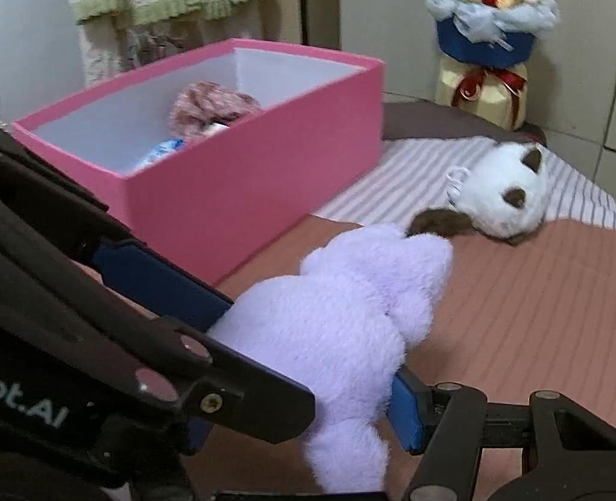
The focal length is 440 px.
The spot at column 346, row 84 — depth? No need to be exact. Reply in plain English.
Close to 14 inches.

How much distance separates the camera from the spot at column 471, row 325? No need to be exact. Reply in plain English.
Somewhere near 11 inches.

Checking: how far is the spot at column 398, row 287 from my camera right now? No need to be exact. Reply in plain English.
The camera is 6 inches from the spot at column 398, row 287.

Camera-wise, the spot at column 298, row 333 or the spot at column 535, row 374, which is closer? Reply in plain English.
Looks like the spot at column 298, row 333.

In this picture, how far from the camera is the spot at column 82, row 100? No need to be exact. Reply in plain English.
Depth: 15 inches.

Are the camera and the spot at column 326, row 349 more than 7.1 inches apart? Return a boolean.
False

